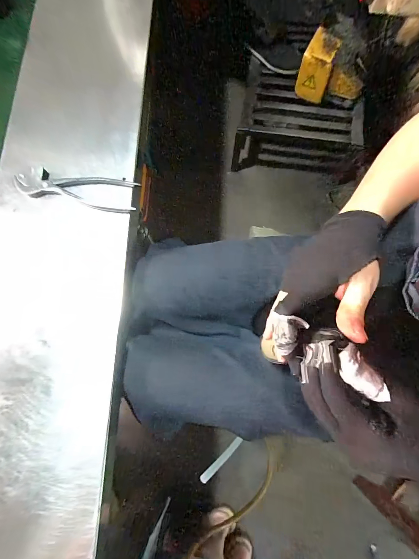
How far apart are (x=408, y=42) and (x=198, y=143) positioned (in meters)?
0.800

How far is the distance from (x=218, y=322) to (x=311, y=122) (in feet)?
3.072

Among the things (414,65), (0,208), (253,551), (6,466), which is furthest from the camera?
(414,65)

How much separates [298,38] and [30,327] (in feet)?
4.619

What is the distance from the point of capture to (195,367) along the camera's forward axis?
40.9cm

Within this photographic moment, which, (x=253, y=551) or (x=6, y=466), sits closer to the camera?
(x=6, y=466)

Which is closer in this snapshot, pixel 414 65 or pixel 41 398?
pixel 41 398

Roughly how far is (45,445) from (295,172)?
4.145ft

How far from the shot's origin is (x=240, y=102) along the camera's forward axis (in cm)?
102.8

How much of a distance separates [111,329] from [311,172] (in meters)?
1.139

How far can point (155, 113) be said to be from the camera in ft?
3.490

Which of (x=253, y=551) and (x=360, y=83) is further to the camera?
(x=360, y=83)

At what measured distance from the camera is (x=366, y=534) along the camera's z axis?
3.042 ft

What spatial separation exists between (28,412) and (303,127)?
1.157 m

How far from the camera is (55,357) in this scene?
0.370 m

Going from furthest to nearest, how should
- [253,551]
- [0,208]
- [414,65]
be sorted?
[414,65], [253,551], [0,208]

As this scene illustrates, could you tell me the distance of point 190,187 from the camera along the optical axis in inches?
49.26

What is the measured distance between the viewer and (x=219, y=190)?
1.262 meters

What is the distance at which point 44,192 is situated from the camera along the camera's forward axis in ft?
1.362

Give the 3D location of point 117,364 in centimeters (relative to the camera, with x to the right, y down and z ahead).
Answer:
(-13.6, 12.5, 39.3)

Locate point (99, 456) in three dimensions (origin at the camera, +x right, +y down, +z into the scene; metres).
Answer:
(-0.144, 0.232, 0.347)

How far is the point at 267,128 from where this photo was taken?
1.008 m

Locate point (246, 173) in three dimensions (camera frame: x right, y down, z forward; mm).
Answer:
(166, -480, 1201)
